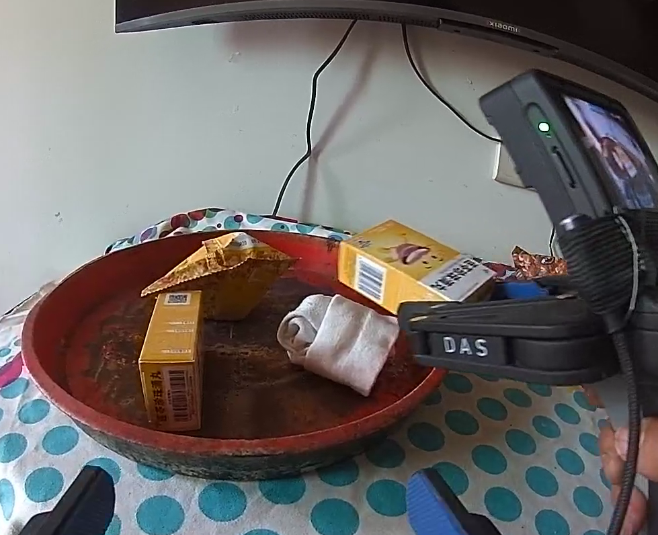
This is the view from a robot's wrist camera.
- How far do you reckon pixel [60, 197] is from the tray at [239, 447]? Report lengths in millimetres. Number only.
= 722
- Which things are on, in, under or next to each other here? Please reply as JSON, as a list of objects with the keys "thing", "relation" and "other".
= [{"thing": "rolled white cloth", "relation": "in", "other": "red tray"}, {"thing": "upright yellow box", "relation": "in", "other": "red tray"}, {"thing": "crinkled yellow packet", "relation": "in", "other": "red tray"}, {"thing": "red tray", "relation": "on", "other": "spotted tablecloth"}, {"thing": "tilted yellow box", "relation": "next to", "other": "black gripper"}]
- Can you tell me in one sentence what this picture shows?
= A hand-held gripper marked DAS is beside a yellow box at the edge of a round red tray that holds a few other items on a spotted tablecloth.
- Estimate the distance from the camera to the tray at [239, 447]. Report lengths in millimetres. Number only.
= 165
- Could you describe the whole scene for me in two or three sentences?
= A worn, round red tray sits on a white cloth with colourful dots, holding yellow packaging and a folded white cloth. On the right, a hand holds a black gripper device with a small screen, next to a yellow box at the tray's edge. Behind them is a pale wall with dark cables hanging below a dark screen.
